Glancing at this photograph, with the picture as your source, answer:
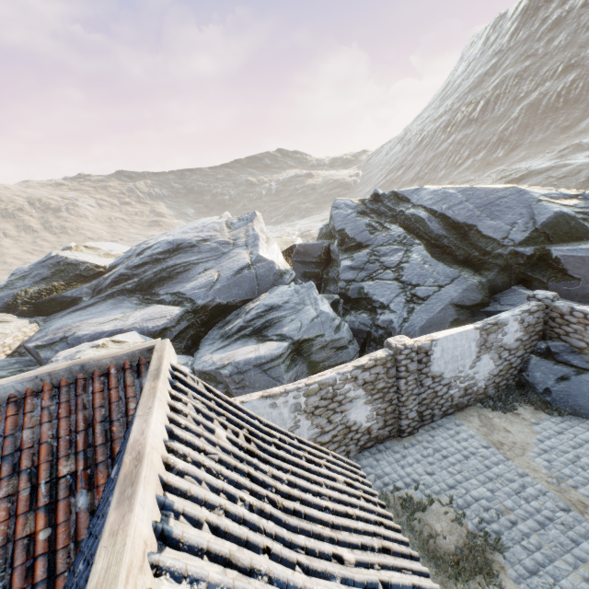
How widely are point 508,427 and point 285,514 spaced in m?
9.27

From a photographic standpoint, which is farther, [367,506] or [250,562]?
[367,506]

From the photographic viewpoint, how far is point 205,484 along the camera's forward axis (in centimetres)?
253

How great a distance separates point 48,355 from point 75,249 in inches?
515

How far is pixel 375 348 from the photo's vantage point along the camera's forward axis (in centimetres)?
1291

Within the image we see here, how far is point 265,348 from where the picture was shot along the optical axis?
38.4 feet

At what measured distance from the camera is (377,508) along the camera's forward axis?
4.30 m

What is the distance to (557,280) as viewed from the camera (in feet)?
37.9

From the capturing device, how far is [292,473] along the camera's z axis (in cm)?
375

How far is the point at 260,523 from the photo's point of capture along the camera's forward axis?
261 centimetres

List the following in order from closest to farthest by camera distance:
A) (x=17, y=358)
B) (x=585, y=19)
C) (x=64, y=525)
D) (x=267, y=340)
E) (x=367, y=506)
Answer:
(x=64, y=525)
(x=367, y=506)
(x=267, y=340)
(x=17, y=358)
(x=585, y=19)

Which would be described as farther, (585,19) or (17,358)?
(585,19)

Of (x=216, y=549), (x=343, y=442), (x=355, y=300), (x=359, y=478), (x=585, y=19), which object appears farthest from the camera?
(x=585, y=19)

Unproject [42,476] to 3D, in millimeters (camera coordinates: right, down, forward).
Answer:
(-2776, 2005, 3248)

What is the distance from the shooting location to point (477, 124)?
234ft

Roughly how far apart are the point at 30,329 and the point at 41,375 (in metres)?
17.7

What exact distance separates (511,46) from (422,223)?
97892mm

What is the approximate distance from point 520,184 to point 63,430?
141 ft

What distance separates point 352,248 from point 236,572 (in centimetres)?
1594

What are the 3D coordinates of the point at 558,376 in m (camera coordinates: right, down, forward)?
(8.74, 2.73, 9.77)

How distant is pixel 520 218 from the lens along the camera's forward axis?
1316 centimetres

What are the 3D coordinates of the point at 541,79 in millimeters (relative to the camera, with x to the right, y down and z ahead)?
(52546, -45697, 62625)
